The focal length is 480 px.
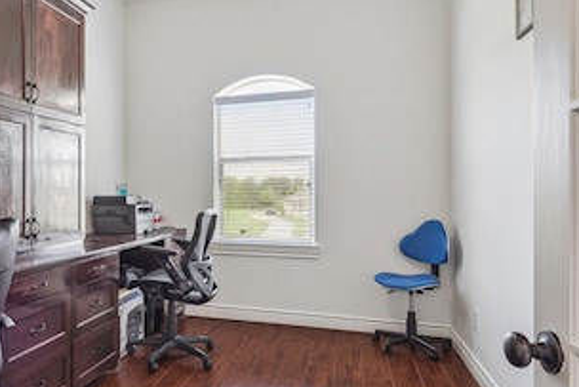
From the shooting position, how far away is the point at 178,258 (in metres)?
3.21

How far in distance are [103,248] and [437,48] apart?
301 centimetres

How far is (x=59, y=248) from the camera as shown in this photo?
8.45 feet

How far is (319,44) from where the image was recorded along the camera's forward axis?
14.1 feet

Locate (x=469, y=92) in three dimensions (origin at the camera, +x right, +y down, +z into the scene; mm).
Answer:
(1080, -649, 3569)

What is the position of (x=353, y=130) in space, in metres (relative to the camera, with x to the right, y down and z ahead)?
(0.45, -0.51, 4.27)

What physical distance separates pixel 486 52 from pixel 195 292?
225cm

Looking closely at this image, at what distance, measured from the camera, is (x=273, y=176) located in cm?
438

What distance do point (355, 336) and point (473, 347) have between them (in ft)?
3.03

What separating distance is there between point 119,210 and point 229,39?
6.16 feet

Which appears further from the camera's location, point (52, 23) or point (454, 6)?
point (454, 6)

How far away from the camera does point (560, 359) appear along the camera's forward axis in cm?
95

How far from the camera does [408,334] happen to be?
3.81 metres

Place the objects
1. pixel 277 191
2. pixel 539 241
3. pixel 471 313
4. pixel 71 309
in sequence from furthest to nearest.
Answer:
1. pixel 277 191
2. pixel 471 313
3. pixel 71 309
4. pixel 539 241

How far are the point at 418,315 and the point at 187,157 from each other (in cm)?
233

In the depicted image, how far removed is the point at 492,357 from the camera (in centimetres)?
306

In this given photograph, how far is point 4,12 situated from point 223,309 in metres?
3.04

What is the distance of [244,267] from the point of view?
4350 mm

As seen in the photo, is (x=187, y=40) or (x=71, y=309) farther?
(x=187, y=40)

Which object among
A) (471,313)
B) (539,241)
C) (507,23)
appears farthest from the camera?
(471,313)

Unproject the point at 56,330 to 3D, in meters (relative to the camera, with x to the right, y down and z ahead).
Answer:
(-1.20, 0.71, 2.23)

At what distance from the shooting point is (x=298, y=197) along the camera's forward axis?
4361 millimetres

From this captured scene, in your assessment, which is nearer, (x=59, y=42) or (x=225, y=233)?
(x=59, y=42)
